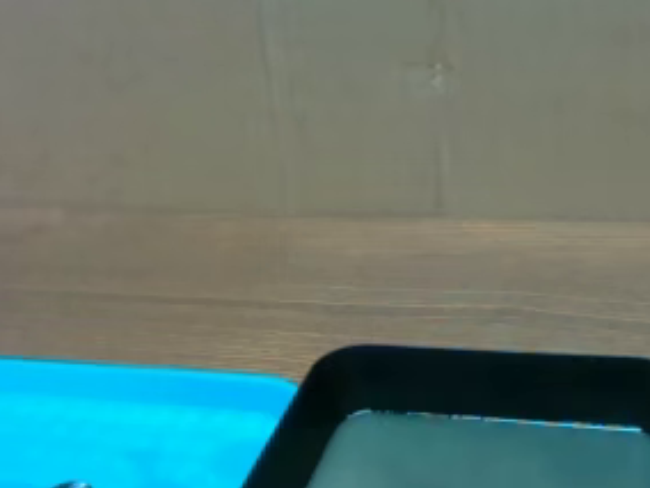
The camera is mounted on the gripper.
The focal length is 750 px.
Tell me how far into the scene point (33, 46) sits, measured from the camera. Measure in millimetres. Answer in JSON.
Answer:
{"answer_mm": 728}
From where the camera stands, is point (58, 356) or point (165, 44) closer? Answer in JSON.
Answer:
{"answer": "point (58, 356)"}
How far from the camera would you say point (390, 166) is? Measure in millimetres. Answer in JSON.
Answer:
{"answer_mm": 646}
Out of point (593, 117) and point (131, 376), which is closer in? Answer in JSON.
Answer:
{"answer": "point (131, 376)"}
How far from the camera would you say point (72, 145) is? Measure in millimetres. Answer in JSON.
Answer:
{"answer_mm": 757}
